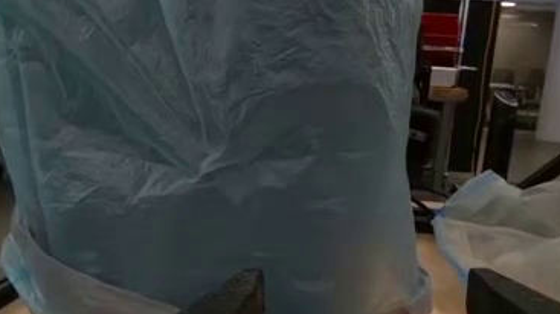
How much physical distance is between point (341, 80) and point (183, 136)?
0.075 metres

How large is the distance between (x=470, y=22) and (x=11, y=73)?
14.333ft

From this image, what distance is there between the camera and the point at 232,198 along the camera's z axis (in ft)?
0.748

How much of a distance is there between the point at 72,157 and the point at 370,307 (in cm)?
16.5

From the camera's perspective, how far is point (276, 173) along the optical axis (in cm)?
22.4

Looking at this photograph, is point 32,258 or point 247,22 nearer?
point 247,22

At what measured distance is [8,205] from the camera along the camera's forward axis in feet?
10.990

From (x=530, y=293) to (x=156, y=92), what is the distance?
0.596ft

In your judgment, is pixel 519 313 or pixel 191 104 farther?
pixel 191 104

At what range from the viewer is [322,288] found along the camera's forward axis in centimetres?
23.6

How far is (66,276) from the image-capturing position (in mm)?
253

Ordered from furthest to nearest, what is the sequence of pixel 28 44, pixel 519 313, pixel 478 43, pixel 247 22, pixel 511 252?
pixel 478 43
pixel 511 252
pixel 28 44
pixel 247 22
pixel 519 313

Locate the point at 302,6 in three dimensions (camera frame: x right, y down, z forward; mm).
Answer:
(10, -62, 211)

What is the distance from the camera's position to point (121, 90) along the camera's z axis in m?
0.233

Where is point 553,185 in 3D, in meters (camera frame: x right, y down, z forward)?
(0.388, 0.039, 0.666)

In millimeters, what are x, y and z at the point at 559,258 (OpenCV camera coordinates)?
(307, 111, 507)

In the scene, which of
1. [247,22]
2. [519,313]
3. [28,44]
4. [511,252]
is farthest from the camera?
[511,252]

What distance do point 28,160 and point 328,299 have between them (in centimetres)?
16.8

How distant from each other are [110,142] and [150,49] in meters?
0.050

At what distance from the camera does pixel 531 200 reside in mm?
647

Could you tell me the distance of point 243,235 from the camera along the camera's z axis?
0.759ft

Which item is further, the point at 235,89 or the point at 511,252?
the point at 511,252

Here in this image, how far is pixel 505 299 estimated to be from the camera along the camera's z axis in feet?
0.272
